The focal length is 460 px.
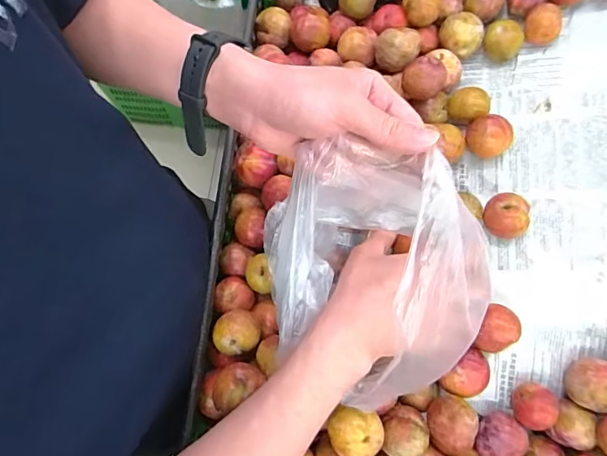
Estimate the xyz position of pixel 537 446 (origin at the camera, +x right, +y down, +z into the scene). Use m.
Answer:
(0.224, 0.210, 0.458)

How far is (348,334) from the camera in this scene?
0.352 meters

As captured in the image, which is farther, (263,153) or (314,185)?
(263,153)

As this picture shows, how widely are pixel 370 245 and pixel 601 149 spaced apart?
0.265m

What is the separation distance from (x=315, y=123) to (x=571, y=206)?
1.059 feet

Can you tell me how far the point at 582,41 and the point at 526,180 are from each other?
17.0cm

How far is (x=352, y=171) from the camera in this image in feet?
1.044

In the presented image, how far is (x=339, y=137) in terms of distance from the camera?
30.4cm

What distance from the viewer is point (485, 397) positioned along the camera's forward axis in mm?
473

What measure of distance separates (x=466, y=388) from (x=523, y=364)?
75 millimetres

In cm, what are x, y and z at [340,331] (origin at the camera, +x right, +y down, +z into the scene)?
(2.8, 7.8, 35.2)

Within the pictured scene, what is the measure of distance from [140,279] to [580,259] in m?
0.409

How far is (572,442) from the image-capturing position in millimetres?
440

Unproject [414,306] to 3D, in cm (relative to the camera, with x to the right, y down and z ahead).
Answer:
(7.3, 5.2, 30.9)

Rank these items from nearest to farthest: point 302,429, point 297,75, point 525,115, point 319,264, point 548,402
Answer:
point 297,75 < point 302,429 < point 319,264 < point 548,402 < point 525,115

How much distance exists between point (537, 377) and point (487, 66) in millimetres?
344

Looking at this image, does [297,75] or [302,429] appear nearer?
[297,75]

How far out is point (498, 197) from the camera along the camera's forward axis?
471mm

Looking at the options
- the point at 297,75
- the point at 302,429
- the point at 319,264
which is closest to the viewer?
the point at 297,75

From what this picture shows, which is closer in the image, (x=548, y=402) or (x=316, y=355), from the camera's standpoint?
(x=316, y=355)

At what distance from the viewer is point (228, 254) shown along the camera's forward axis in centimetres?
48.2

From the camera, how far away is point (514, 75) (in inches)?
21.18

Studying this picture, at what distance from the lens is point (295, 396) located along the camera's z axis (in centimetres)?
33.4
